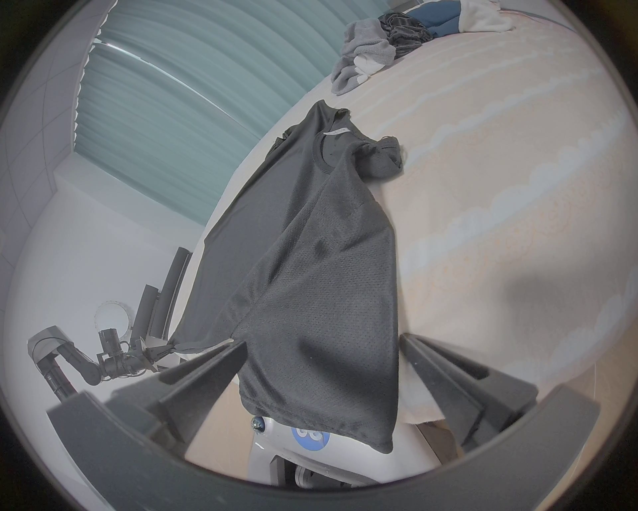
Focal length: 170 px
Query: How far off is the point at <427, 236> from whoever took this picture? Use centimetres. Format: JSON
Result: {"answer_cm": 8.6}
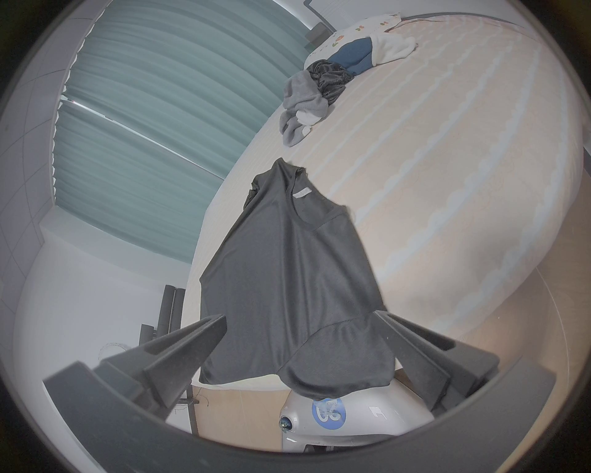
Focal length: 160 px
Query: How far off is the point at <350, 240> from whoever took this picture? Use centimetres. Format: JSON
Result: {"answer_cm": 19.2}
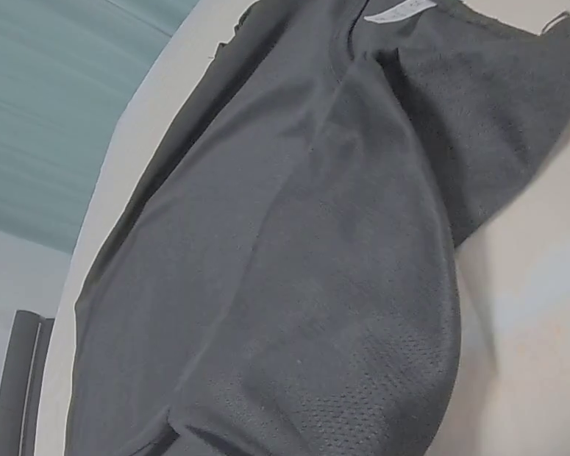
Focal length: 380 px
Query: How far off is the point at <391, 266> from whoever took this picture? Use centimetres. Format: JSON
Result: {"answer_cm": 11.8}
